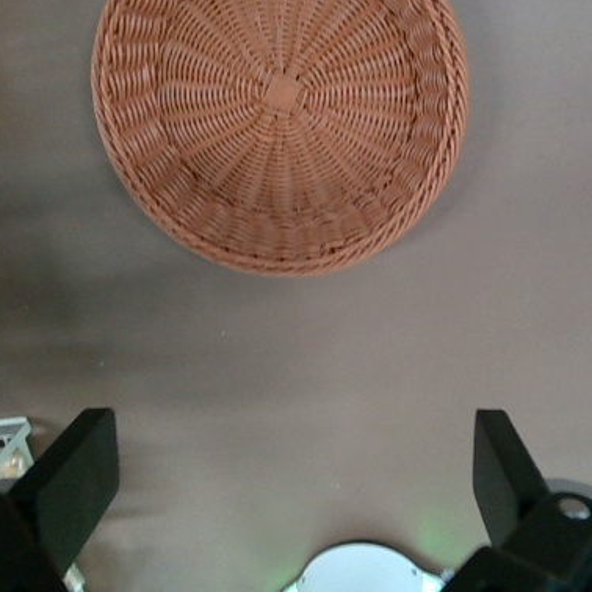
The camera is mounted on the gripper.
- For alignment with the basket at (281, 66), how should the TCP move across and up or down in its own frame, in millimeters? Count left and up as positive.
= [+39, +124]
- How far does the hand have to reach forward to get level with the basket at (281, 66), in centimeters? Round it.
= 36
